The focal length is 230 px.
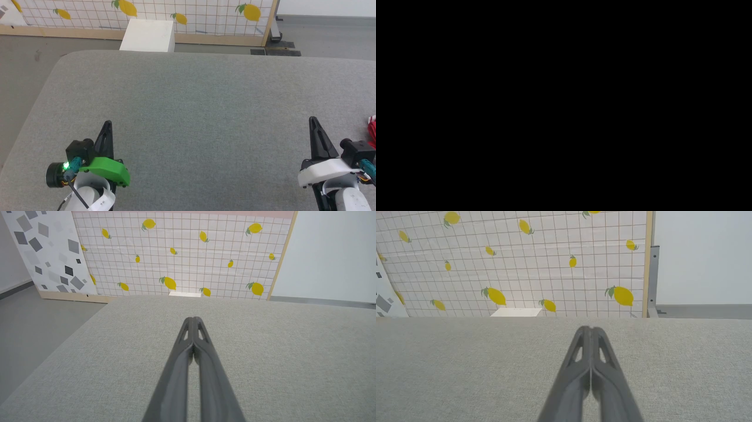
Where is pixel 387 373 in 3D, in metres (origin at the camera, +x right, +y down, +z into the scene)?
(-0.283, 0.092, 0.383)

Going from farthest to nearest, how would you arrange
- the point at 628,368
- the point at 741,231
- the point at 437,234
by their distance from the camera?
the point at 437,234
the point at 741,231
the point at 628,368

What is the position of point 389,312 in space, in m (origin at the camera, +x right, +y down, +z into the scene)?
(-0.975, -0.025, 1.334)

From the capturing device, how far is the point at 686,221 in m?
0.900

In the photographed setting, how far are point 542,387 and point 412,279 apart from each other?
1171 mm

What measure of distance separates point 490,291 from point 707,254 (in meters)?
0.994

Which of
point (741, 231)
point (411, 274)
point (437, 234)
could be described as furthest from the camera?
point (411, 274)

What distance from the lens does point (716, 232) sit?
889mm

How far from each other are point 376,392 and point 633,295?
83.0 cm

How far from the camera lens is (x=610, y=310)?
983 mm

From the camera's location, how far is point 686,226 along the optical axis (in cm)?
90.8

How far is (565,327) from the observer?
45.3cm

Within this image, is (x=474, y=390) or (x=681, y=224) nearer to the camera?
(x=474, y=390)

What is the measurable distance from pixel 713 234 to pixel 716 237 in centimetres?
1.6

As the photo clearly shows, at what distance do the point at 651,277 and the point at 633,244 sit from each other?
245 millimetres

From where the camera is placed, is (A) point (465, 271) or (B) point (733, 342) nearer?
(B) point (733, 342)

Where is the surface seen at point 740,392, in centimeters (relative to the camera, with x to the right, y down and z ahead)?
(21.3, 9.3, 25.6)

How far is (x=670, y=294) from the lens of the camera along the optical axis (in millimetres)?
1063

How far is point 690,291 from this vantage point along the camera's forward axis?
1.030 metres

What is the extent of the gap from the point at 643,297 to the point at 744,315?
1.691 ft

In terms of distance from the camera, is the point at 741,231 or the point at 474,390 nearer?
the point at 474,390

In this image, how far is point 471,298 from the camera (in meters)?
1.144

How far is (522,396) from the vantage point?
29.6 centimetres
